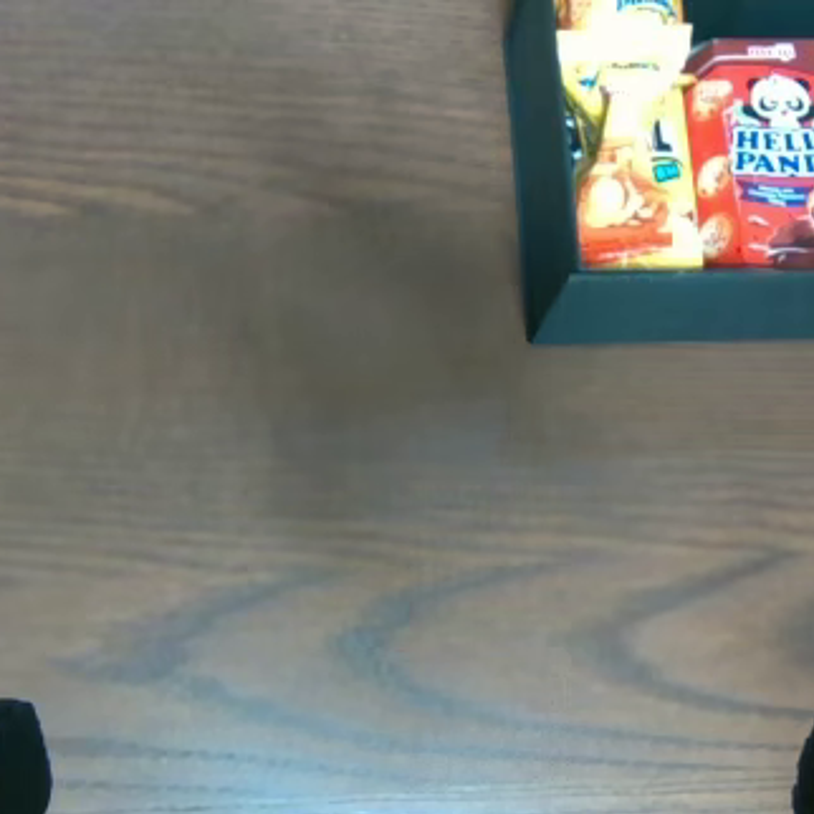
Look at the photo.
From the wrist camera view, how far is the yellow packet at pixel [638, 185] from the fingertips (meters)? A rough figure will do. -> 0.35 m
